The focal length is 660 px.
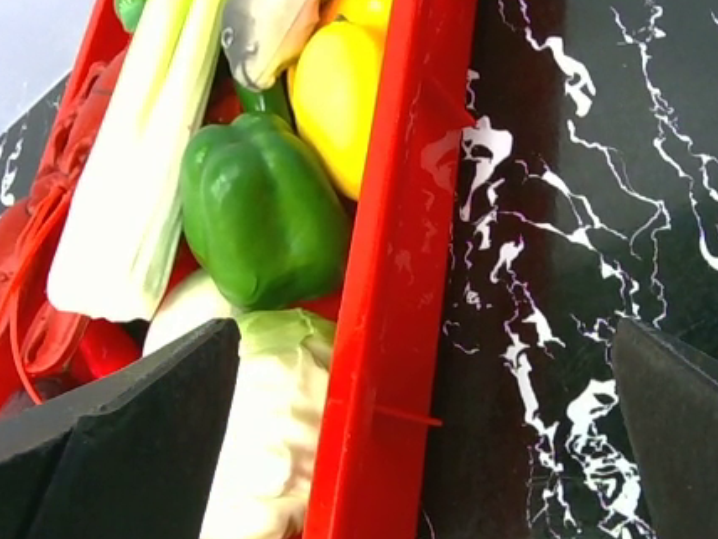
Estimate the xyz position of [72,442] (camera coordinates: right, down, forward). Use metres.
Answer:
(-0.036, 0.022, 0.087)

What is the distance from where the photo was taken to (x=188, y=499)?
0.410ft

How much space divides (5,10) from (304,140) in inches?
17.94

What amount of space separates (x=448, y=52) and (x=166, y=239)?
16.1 centimetres

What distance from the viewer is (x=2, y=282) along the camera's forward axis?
381 millimetres

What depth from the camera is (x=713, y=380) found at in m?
0.100

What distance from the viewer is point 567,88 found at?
0.998 ft

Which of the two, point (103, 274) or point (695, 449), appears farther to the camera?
point (103, 274)

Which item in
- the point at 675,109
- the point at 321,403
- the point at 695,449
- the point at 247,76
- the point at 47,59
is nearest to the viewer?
the point at 695,449

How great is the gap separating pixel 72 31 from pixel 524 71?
1.619ft

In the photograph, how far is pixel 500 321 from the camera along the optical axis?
0.948ft

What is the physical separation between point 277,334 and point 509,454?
106 mm

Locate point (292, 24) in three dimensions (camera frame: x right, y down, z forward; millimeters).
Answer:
(-31, -115, 310)

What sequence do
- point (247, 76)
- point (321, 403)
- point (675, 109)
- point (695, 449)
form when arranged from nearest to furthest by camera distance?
point (695, 449) → point (321, 403) → point (675, 109) → point (247, 76)

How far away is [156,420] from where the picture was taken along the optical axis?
0.111 metres

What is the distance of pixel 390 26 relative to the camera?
27.6 centimetres

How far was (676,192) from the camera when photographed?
0.255 metres

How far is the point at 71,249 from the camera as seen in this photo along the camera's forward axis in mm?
328

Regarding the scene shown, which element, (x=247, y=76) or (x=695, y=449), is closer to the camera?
(x=695, y=449)

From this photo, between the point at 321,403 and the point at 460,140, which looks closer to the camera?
the point at 321,403

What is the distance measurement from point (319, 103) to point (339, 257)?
7.2cm

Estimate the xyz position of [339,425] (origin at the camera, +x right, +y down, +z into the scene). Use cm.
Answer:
(-0.6, 5.3, 22.6)

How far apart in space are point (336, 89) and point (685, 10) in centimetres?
16.1
